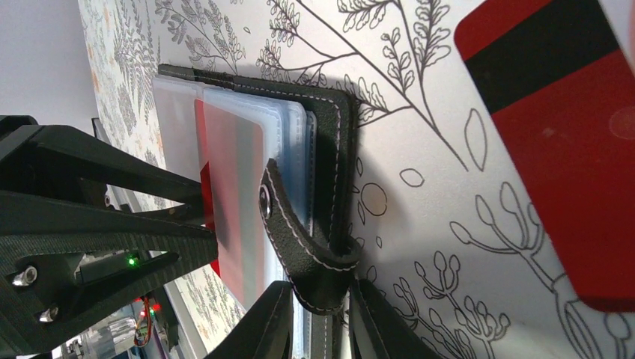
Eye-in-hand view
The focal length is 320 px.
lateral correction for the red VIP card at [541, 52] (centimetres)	3.3 to the right
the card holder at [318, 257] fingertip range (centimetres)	2.4
